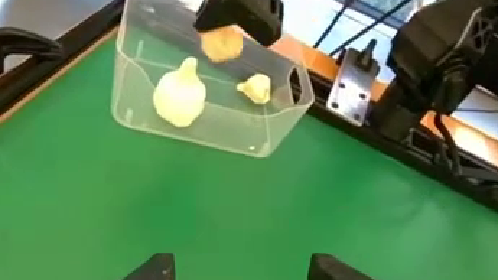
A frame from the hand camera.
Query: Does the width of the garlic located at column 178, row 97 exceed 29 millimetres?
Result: yes
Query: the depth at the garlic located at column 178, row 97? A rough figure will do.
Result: 465 millimetres
